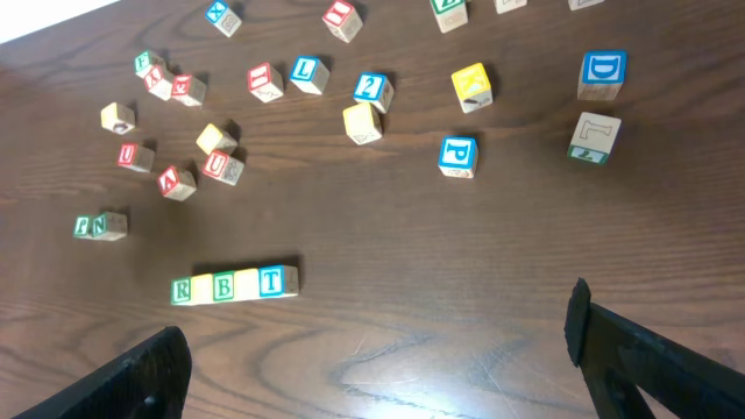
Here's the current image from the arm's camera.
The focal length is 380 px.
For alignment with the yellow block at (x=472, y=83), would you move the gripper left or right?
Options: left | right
right
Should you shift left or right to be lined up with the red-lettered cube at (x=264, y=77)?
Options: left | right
left
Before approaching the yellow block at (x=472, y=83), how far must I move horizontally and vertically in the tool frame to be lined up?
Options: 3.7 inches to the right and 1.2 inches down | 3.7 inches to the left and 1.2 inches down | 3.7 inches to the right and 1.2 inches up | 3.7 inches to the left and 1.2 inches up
3.7 inches to the right and 1.2 inches up
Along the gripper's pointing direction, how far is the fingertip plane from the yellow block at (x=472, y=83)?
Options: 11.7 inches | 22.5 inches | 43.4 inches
11.7 inches
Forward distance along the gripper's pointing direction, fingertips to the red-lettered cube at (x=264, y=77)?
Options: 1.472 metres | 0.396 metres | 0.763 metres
0.396 metres
